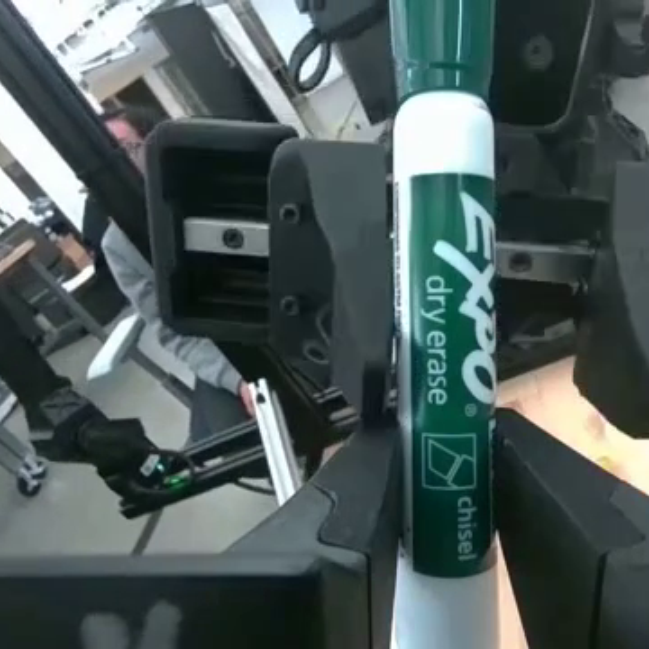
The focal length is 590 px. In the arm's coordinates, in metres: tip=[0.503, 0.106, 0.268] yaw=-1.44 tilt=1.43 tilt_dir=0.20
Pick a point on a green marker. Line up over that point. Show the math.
Green marker: pixel (438, 361)
Where the gripper would land: (443, 427)
Offset right in the image ~ 0.007 m
Offset up in the image ~ -0.010 m (measured parallel to the ground, though from here the point appears above the landing spot)
Image right, in the arm's axes = (cos(yaw), sin(yaw)) = (cos(-1.44), sin(-1.44)) = (0.130, -0.991)
Image up, in the arm's axes = (-sin(yaw), cos(yaw)) = (0.991, 0.130)
Move = offset right * image right + offset up * image up = 0.007 * (0.130, -0.991) + (-0.010) * (0.991, 0.130) = (-0.009, -0.008) m
New position = tip + move = (0.503, 0.106) + (-0.009, -0.008) = (0.494, 0.098) m
Distance to move = sqrt((-0.009)**2 + (-0.008)**2) = 0.012 m
Lined up already (within 0.02 m)? 0.012 < 0.02, so yes
